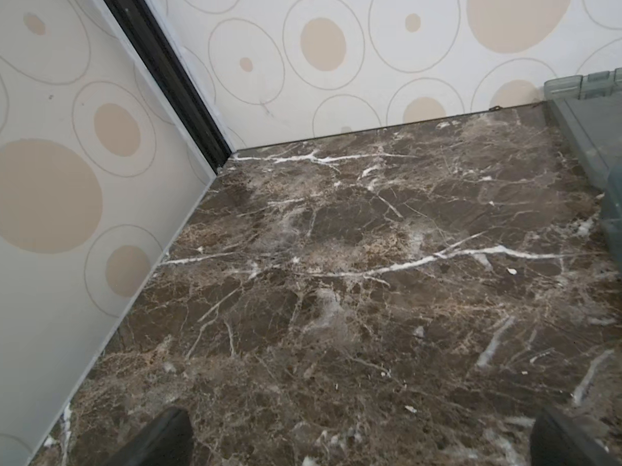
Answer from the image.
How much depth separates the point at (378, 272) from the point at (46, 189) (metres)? 0.092m
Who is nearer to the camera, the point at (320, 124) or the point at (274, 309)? The point at (274, 309)
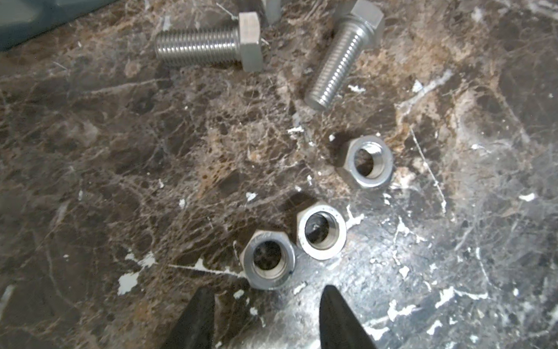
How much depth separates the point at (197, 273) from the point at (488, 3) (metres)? 0.034m
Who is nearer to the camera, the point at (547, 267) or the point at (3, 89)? The point at (3, 89)
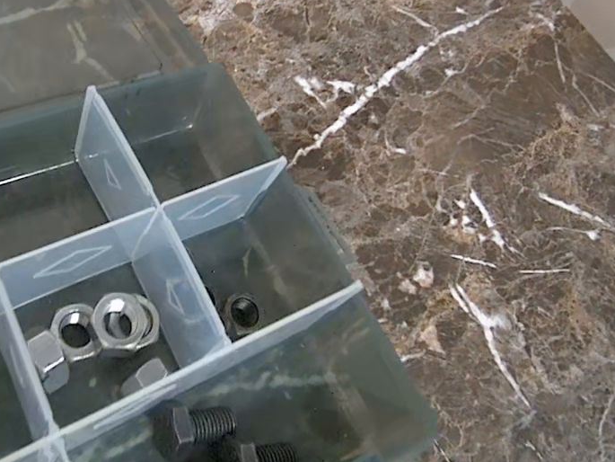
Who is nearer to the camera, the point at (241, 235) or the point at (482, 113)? The point at (241, 235)
